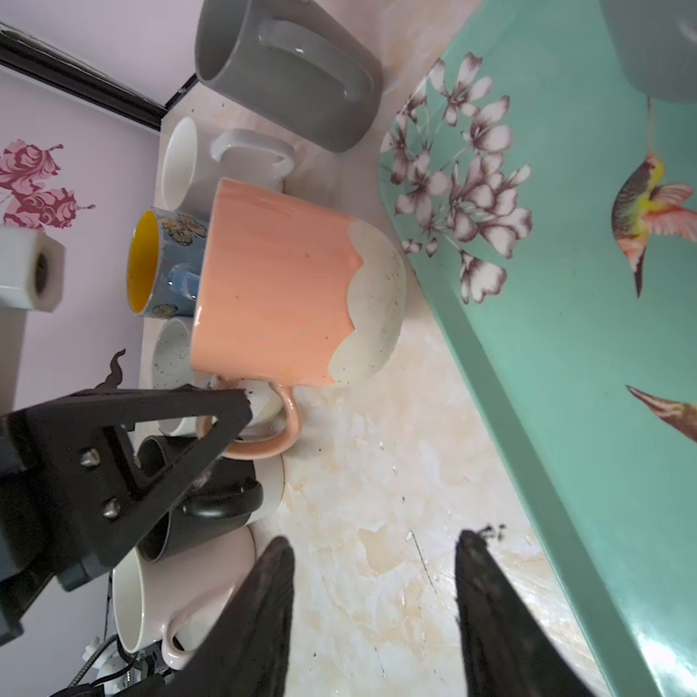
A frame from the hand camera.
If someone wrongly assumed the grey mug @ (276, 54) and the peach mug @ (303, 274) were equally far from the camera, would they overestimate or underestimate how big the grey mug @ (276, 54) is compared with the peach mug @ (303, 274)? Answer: underestimate
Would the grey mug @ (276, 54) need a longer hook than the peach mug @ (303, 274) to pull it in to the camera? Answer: yes
